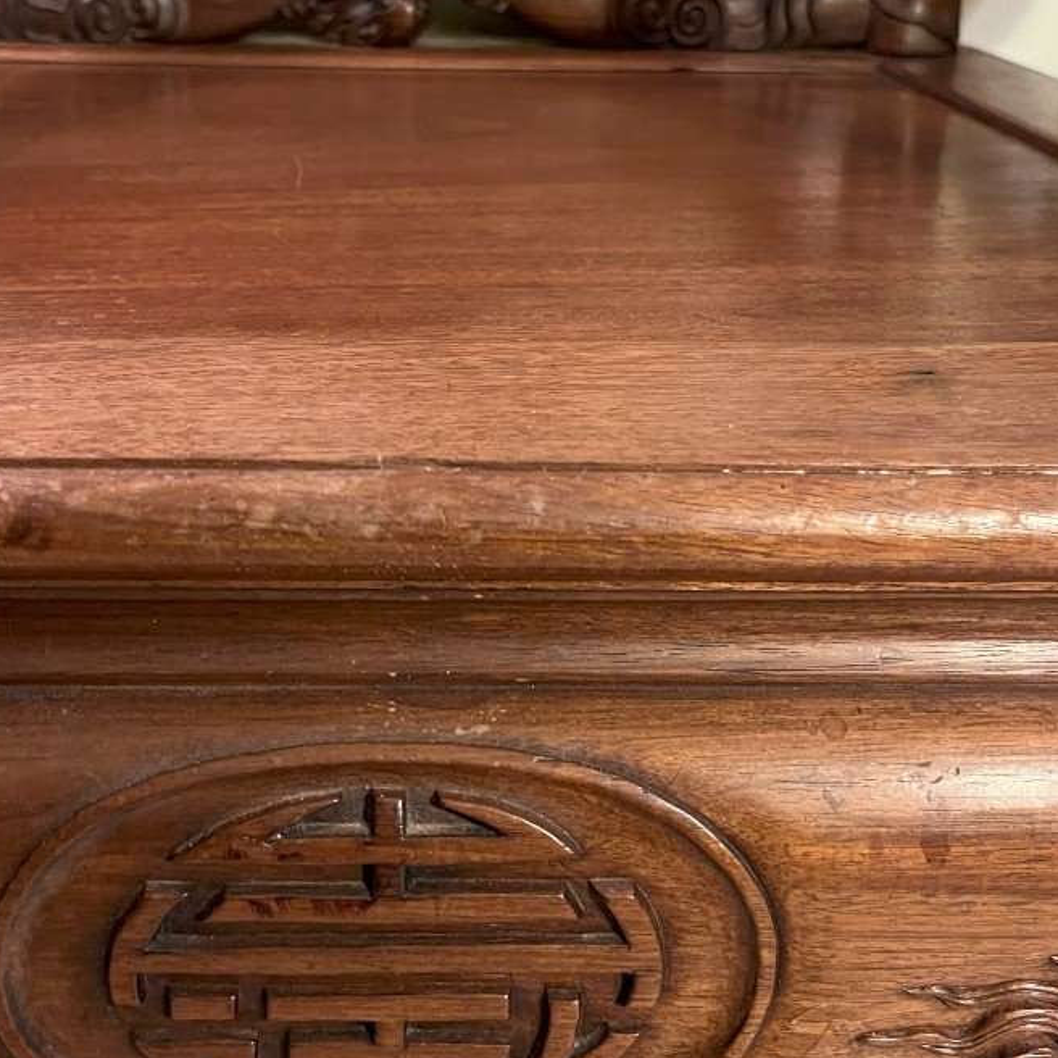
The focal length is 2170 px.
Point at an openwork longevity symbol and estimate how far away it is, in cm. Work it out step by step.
Position in the image: (383, 963)
Endpoints: (108, 966), (662, 955)
Size in pixels = √((662 − 108)² + (966 − 955)²) = 554 px
True size ≈ 9.8 cm
Distance = focal length × true size ÷ size in pixels = 2170 × 9.8 ÷ 554 = 38.4 cm
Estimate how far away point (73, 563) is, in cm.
35.5
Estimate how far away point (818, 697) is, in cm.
37.7
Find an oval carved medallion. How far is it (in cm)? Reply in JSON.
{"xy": [381, 955], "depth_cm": 38.5}
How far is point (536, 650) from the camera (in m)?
0.37
